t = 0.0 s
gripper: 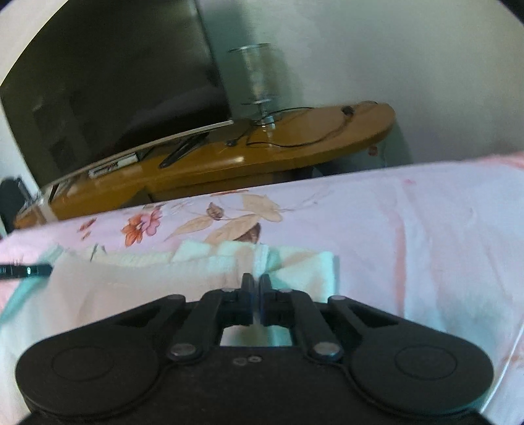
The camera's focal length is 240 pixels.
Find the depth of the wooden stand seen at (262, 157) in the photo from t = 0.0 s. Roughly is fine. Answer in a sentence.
The picture puts the wooden stand seen at (262, 157) in the photo from t = 0.0 s at a depth of 56 cm.
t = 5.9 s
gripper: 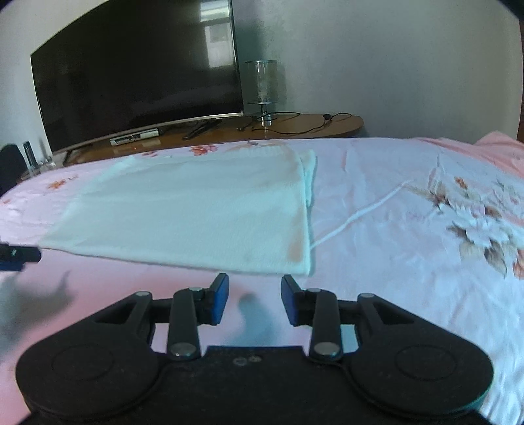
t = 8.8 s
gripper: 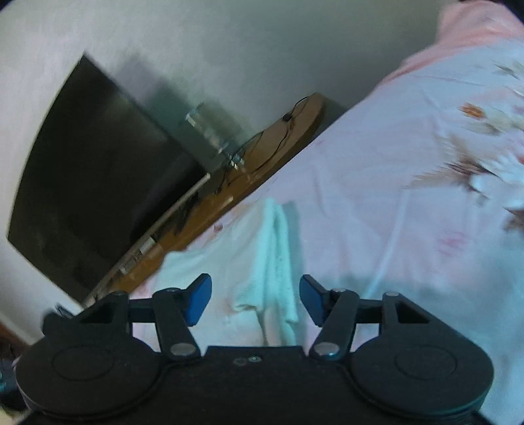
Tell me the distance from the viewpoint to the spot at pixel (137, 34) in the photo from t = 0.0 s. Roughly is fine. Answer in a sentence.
The spot at pixel (137, 34) in the photo from t = 0.0 s lies at roughly 49 cm from the camera.
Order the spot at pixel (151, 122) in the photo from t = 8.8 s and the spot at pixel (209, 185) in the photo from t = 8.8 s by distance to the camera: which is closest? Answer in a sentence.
Weighing the spot at pixel (151, 122) in the photo from t = 8.8 s against the spot at pixel (209, 185) in the photo from t = 8.8 s for camera distance, the nearer is the spot at pixel (151, 122) in the photo from t = 8.8 s.
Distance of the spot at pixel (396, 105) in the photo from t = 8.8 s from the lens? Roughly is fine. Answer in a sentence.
From the look of it, the spot at pixel (396, 105) in the photo from t = 8.8 s is 28 cm from the camera.
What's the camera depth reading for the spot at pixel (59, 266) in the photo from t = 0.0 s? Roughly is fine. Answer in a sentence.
In camera coordinates, the spot at pixel (59, 266) in the photo from t = 0.0 s has a depth of 24 cm.
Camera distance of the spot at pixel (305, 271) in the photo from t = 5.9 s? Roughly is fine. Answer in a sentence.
The spot at pixel (305, 271) in the photo from t = 5.9 s is at a depth of 20 cm.
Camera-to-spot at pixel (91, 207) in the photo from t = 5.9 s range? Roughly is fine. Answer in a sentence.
The picture puts the spot at pixel (91, 207) in the photo from t = 5.9 s at a depth of 32 cm.
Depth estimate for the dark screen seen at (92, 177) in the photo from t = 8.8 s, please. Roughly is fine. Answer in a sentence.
From where the picture was taken, the dark screen seen at (92, 177) in the photo from t = 8.8 s is about 79 cm away.
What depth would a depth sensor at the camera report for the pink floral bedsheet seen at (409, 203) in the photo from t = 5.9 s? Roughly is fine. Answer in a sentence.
In camera coordinates, the pink floral bedsheet seen at (409, 203) in the photo from t = 5.9 s has a depth of 27 cm.
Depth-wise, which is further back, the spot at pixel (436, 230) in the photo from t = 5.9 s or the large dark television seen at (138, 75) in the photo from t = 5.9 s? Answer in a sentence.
Of the spot at pixel (436, 230) in the photo from t = 5.9 s and the large dark television seen at (138, 75) in the photo from t = 5.9 s, the more remote from the camera is the large dark television seen at (138, 75) in the photo from t = 5.9 s.
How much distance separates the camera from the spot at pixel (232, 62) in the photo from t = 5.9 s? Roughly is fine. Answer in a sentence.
Relative to the camera, the spot at pixel (232, 62) in the photo from t = 5.9 s sits at a depth of 75 cm.
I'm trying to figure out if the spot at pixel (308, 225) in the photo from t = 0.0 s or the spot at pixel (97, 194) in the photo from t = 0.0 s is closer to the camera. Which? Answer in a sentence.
Between the spot at pixel (308, 225) in the photo from t = 0.0 s and the spot at pixel (97, 194) in the photo from t = 0.0 s, the one that comes first in depth is the spot at pixel (308, 225) in the photo from t = 0.0 s.
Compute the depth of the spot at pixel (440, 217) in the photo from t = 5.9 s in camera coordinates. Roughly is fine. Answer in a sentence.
Measured from the camera, the spot at pixel (440, 217) in the photo from t = 5.9 s is 23 cm away.
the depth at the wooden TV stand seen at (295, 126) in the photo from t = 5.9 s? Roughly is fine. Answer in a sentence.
From the lens, the wooden TV stand seen at (295, 126) in the photo from t = 5.9 s is about 88 cm away.
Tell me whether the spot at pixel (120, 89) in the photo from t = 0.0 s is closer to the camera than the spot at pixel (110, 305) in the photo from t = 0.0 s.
No
